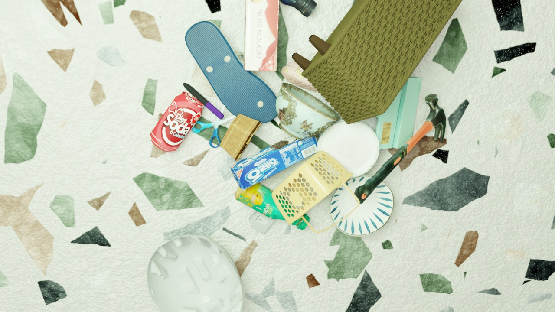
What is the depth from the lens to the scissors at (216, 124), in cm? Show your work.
Opposite edges: (235, 116), (210, 146)
Physical size across the view ≈ 9.8 cm
Size in the image = √((235 - 210)² + (146 - 116)²) = 39 px
Focal length ≈ 400 px
Distance = focal length · physical size / size in the image = 400 · 9.8 / 39 = 100.5 cm
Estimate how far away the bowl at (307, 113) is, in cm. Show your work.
Opposite edges: (281, 85), (338, 119)
Physical size across the view ≈ 16.1 cm
Size in the image = √((338 - 281)² + (119 - 85)²) = 66 px
Distance = focal length · physical size / size in the image = 400 · 16.1 / 66 = 97.6 cm
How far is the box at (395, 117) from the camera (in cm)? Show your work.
Opposite edges: (409, 77), (397, 148)
Physical size across the view ≈ 18.3 cm
Size in the image = √((409 - 397)² + (148 - 77)²) = 72 px
Distance = focal length · physical size / size in the image = 400 · 18.3 / 72 = 101.7 cm
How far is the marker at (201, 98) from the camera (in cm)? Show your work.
Opposite edges: (183, 83), (223, 118)
Physical size across the view ≈ 12.9 cm
Size in the image = √((223 - 183)² + (118 - 83)²) = 53 px
Distance = focal length · physical size / size in the image = 400 · 12.9 / 53 = 97.4 cm
